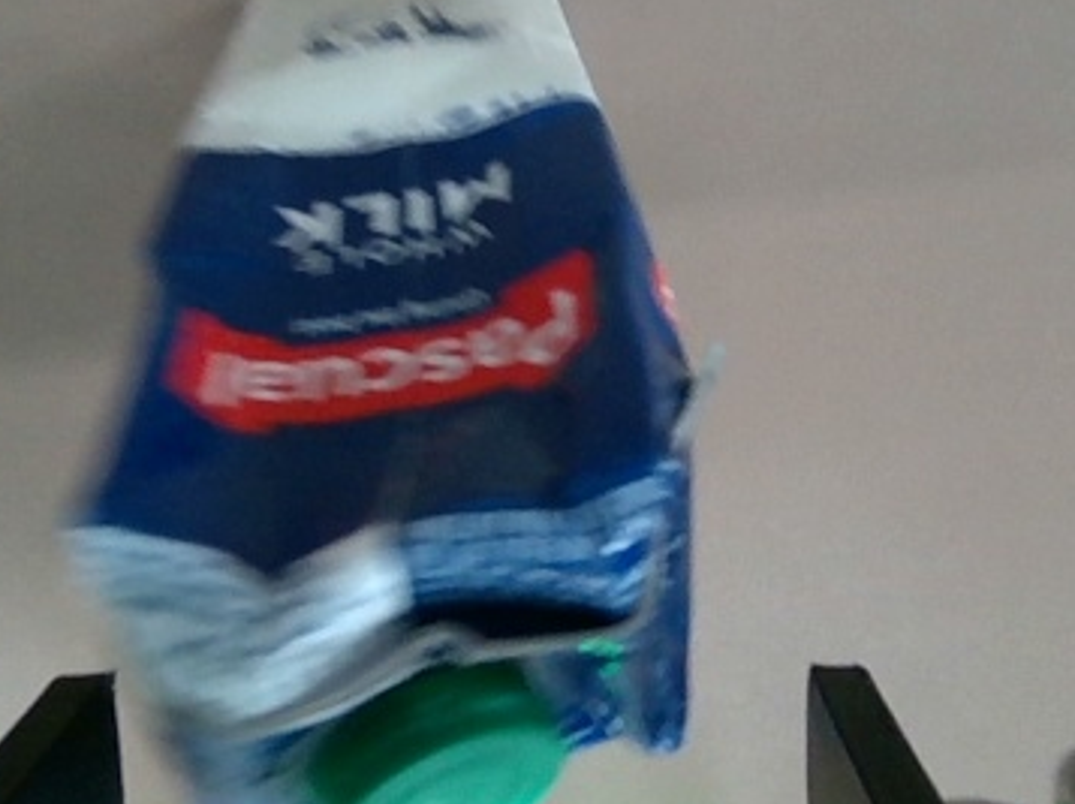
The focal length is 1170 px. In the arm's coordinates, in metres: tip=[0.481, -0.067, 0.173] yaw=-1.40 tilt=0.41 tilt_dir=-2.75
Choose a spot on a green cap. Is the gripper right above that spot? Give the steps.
Green cap: pixel (444, 763)
Spot straight below the gripper: (463, 687)
Offset right in the picture ≈ -0.002 m
Offset up in the picture ≈ 0.022 m (measured in the arm's xy plane; from this camera angle, the point appears below the landing spot)
Picture right, in the arm's axes = (cos(yaw), sin(yaw)) = (cos(-1.40), sin(-1.40)) = (0.170, -0.985)
Picture up, in the arm's axes = (-sin(yaw), cos(yaw)) = (0.985, 0.170)
Move = offset right × picture right + offset up × picture up = -0.002 × (0.170, -0.985) + 0.022 × (0.985, 0.170) = (0.021, 0.006) m
Goal = tip + move = (0.481, -0.067) + (0.021, 0.006) = (0.502, -0.061) m
Length of the move = √(0.021² + 0.006²) = 0.022 m
Lined up (within 0.02 m)? 0.022 ≥ 0.02, so no
